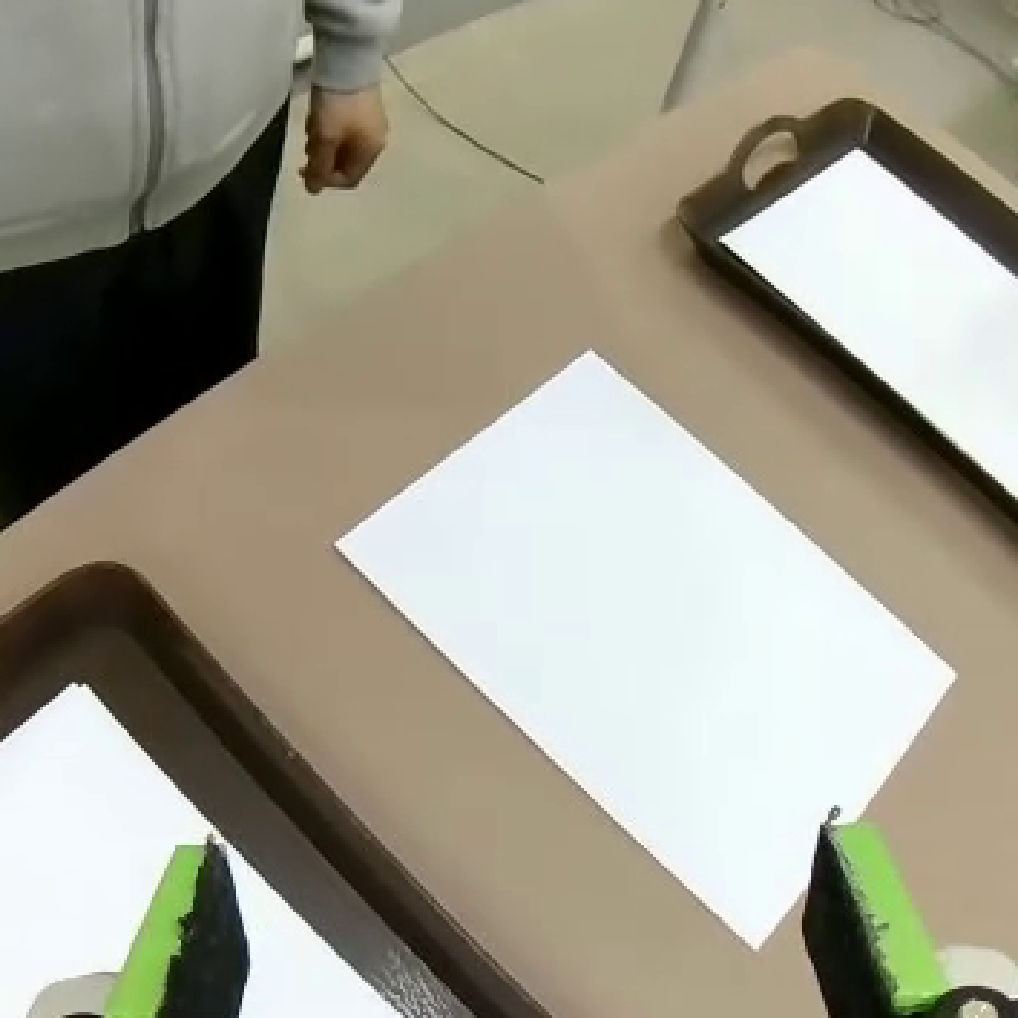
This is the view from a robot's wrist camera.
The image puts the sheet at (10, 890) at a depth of 41 cm.
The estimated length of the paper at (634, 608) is 29 cm.
